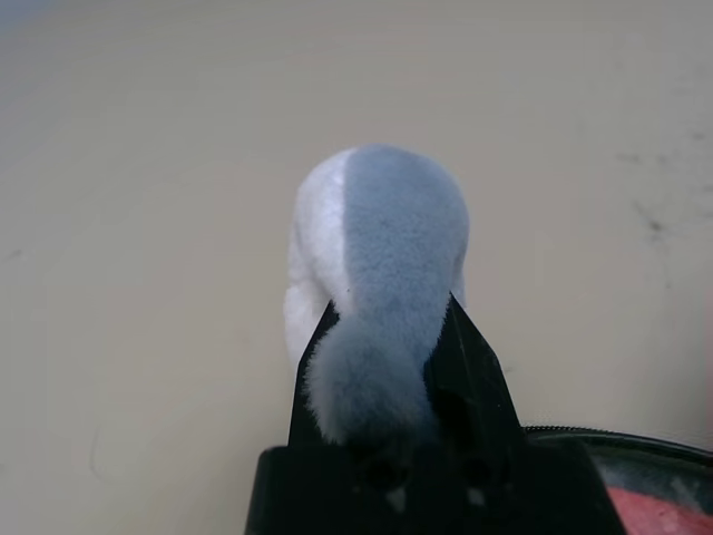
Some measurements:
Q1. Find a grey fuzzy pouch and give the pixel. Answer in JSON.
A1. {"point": [383, 255]}

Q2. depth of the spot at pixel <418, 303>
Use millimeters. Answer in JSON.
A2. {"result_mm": 82}

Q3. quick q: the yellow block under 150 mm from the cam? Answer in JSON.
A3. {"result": null}

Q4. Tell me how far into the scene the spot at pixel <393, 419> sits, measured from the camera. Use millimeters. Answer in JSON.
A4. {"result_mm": 68}

